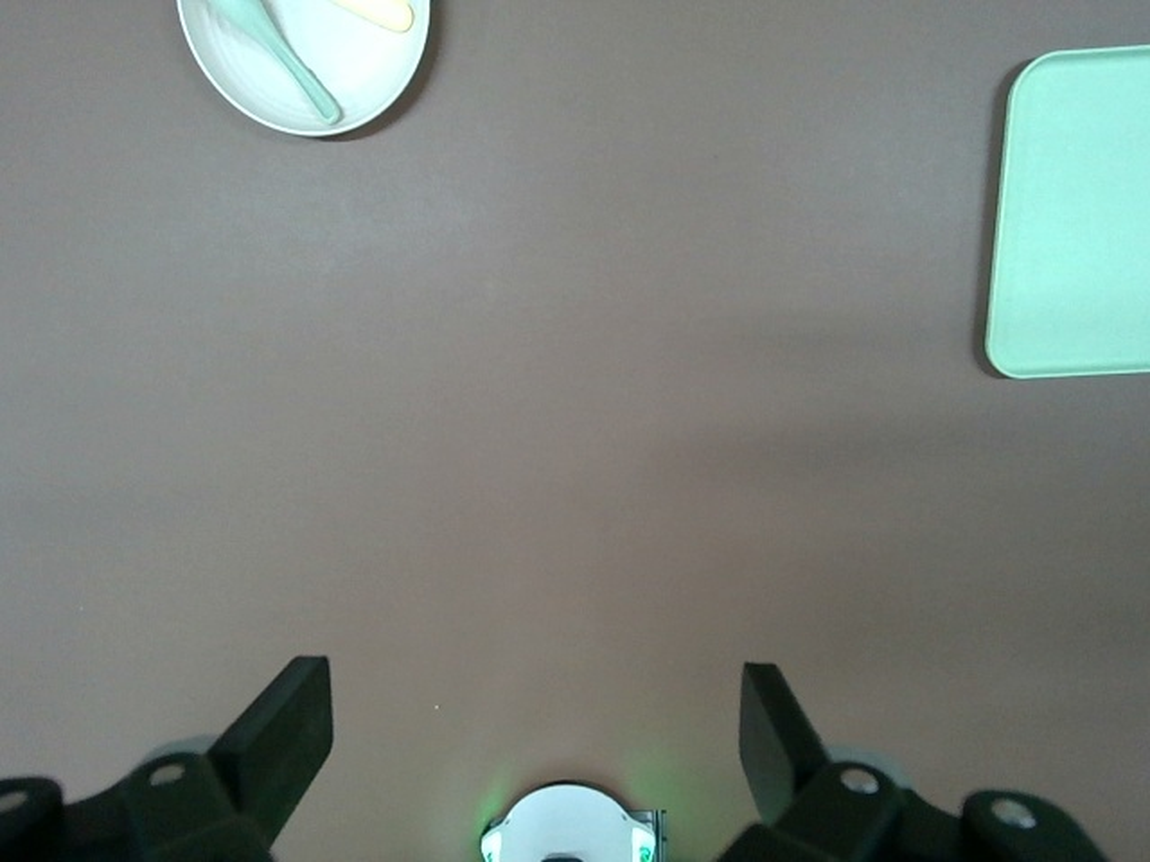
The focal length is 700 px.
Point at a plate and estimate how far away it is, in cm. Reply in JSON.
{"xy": [1068, 313], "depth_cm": 61.0}
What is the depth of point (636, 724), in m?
0.72
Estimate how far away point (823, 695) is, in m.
0.71
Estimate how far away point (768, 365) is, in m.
0.63
